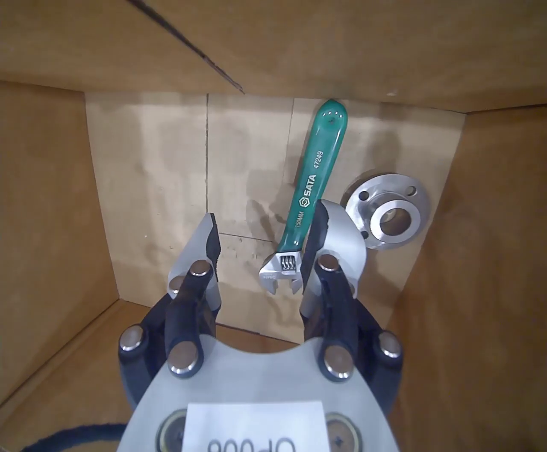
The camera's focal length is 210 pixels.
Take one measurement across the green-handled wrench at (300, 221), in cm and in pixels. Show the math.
Real size ≈ 15.4 cm
Endpoints: (275, 293), (342, 105)
Apparent size = √((342 - 275)² + (293 - 105)²) = 200 px
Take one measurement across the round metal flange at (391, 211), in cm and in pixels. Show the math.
Real size ≈ 4.7 cm
Endpoints: (372, 178), (409, 241)
Apparent size = √((409 - 372)² + (241 - 178)²) = 73 px
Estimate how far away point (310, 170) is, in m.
0.136
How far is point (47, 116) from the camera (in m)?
0.138
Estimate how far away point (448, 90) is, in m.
0.080
